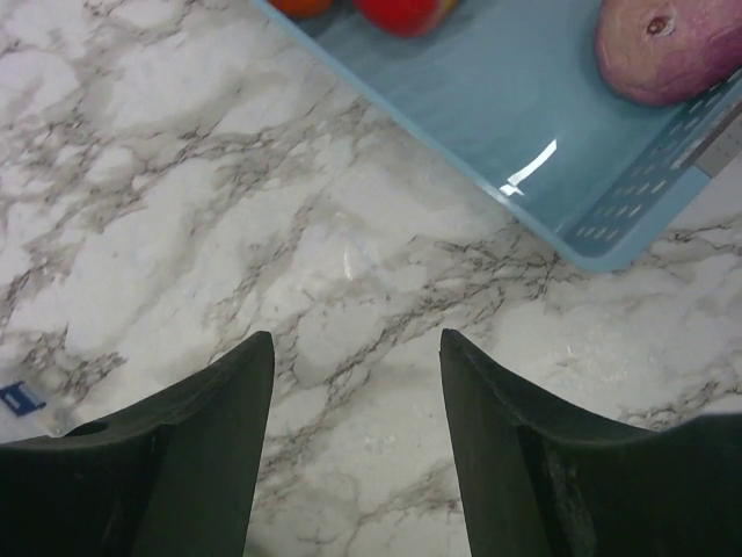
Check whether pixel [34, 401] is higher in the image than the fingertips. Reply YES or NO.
NO
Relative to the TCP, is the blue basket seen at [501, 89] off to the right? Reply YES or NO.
YES
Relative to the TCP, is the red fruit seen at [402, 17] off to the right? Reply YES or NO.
YES
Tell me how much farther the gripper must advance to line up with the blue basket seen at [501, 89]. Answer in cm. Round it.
19 cm
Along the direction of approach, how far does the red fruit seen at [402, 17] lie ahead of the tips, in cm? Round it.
18 cm
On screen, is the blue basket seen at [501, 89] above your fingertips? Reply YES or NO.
YES
